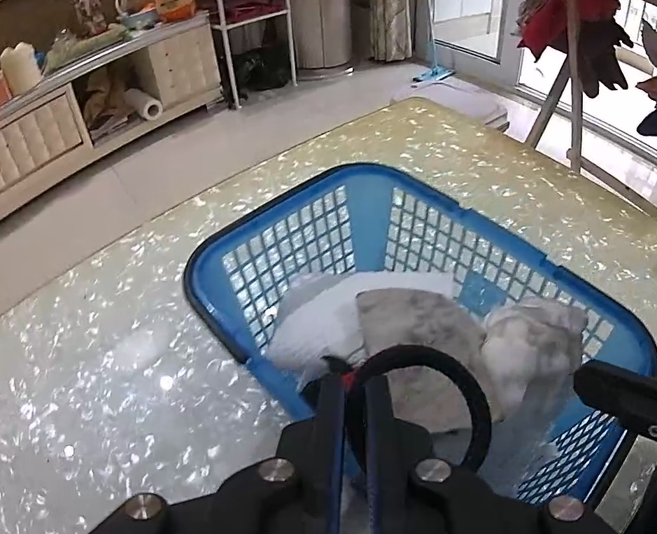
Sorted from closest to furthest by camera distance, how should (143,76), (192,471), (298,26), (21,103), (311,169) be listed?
(192,471) → (311,169) → (21,103) → (143,76) → (298,26)

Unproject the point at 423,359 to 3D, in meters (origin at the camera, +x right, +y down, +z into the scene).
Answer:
(0.028, 0.027, 0.121)

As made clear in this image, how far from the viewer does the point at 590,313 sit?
22.0 centimetres

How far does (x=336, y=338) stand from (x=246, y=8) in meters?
1.653

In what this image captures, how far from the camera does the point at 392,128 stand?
60.3cm

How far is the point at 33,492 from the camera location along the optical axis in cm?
26.5

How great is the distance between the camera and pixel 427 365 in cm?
12.1

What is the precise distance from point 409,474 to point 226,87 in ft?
5.802

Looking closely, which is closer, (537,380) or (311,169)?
(537,380)

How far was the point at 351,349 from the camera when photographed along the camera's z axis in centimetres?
24.4

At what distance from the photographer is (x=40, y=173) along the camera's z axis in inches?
48.42

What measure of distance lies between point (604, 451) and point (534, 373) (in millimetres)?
82

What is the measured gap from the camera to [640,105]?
1538mm

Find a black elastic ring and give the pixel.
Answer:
[470, 399]

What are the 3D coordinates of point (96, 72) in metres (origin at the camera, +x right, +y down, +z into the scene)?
(-0.913, -0.755, 1.371)

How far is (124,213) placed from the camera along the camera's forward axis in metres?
1.195

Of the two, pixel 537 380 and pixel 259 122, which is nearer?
pixel 537 380

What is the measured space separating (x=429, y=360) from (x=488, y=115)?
0.831m
